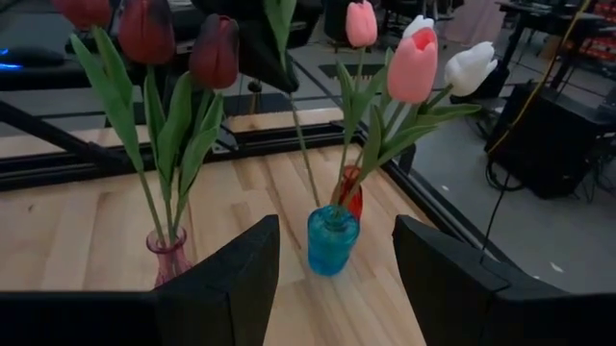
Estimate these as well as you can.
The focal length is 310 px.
| the blue vase @ 332,239 distance from lens | 38.6cm |
| est. distance the blue vase @ 332,239 to the spot at 12,232 | 45.3cm |
| the spot at 321,292 to the spot at 44,282 dist | 34.8cm |
| straight-line distance the spot at 257,228 to the spot at 501,278 | 6.2cm |
| deeper of the spot at 171,148 and the spot at 12,232 | The spot at 12,232 |
| distance from camera to the spot at 44,282 | 38.4cm |
| farther item, the spot at 321,292 vs the spot at 397,178 | The spot at 397,178 |
| the spot at 501,278 depth estimate | 6.3cm |
